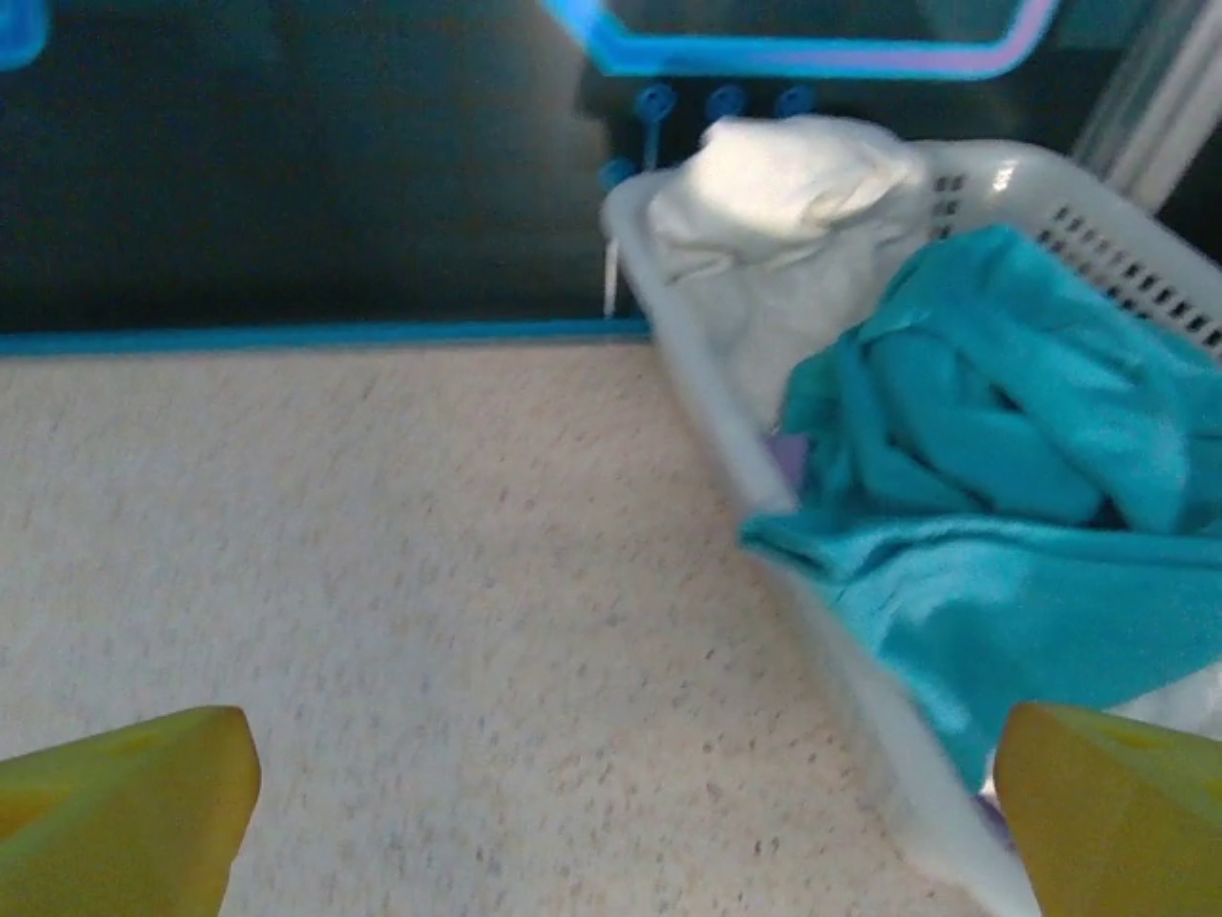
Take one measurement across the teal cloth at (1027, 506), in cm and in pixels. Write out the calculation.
Actual size ≈ 17.1 cm
Opposite edges: (859, 325), (1184, 675)
Apparent size = √((1184 − 859)² + (675 − 325)²) = 478 px
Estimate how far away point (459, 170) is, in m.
0.398
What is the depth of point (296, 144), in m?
0.379
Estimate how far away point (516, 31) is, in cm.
35.2
